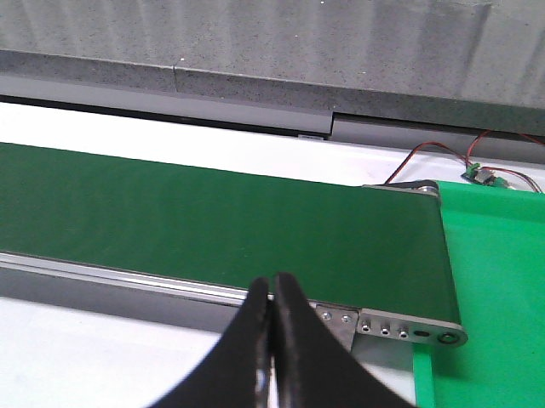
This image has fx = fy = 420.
The point at (180, 173) is less than 30 centimetres from camera, true?
=> No
The point at (287, 281) is less than 5 centimetres from camera, true?
=> No
The point at (15, 187) is less than 20 centimetres from camera, true?
=> No
The point at (442, 186) is less than 100 centimetres from camera, true?
=> Yes
The point at (412, 346) is less than 20 centimetres from camera, true?
=> No
The point at (513, 303) is less than 80 centimetres from camera, true?
=> Yes
For this image, is the point at (274, 329) less than 22 centimetres away from the camera?
=> Yes
